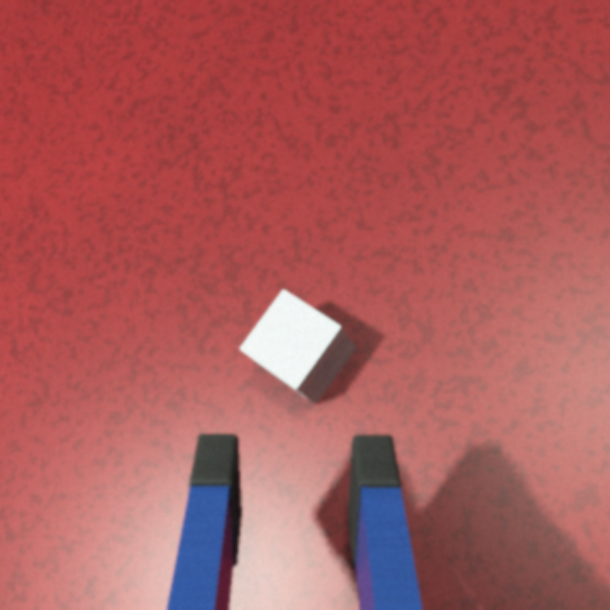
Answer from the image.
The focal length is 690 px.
What left-right shift would put the TCP in line with the cube at 299,346? Answer: Right 1 millimetre.
For the fingers to point straight at the point at 334,38, how much horizontal and vertical travel is needed? Answer: Right 14 millimetres / up 75 millimetres.
What's the straight-line gap from fingertip to the point at 293,192? Answer: About 113 millimetres.
How much more forward travel do the fingers need to be level with the cube at 299,346? Answer: About 45 millimetres.
What forward advance puts the fingertips level with the point at 334,38? Answer: About 155 millimetres.
